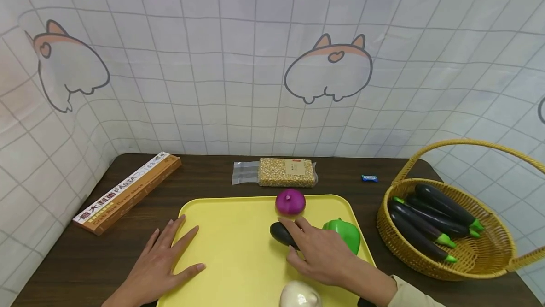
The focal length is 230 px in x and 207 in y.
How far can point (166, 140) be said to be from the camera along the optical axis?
2.258ft

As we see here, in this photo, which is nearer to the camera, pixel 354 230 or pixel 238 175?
pixel 354 230

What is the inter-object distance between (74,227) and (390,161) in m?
0.892

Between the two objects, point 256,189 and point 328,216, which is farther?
point 256,189

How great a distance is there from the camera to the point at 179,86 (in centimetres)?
55.3

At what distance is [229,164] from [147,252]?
334 millimetres

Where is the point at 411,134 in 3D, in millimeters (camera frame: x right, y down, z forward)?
(420, -63, 700)

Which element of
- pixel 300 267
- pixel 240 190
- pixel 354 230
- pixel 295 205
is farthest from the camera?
pixel 240 190

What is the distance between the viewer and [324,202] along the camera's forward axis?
1.969 feet

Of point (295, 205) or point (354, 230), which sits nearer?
point (354, 230)

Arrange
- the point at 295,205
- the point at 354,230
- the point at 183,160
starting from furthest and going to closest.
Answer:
the point at 183,160, the point at 295,205, the point at 354,230

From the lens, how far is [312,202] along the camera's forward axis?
600 mm

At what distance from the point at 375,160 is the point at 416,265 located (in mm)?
356

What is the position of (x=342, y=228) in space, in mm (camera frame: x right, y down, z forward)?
(148, 177, 486)

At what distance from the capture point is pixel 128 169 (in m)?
0.653

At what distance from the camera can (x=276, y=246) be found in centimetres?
50.1

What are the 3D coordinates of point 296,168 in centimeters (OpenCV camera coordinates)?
(6.8, 4.8, 65.9)

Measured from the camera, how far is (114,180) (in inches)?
24.24

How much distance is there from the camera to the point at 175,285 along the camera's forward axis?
421 millimetres

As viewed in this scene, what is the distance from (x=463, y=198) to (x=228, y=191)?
593 mm

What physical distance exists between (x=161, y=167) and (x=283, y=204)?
36.3cm

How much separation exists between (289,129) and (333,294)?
0.445 metres

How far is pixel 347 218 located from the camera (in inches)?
22.43
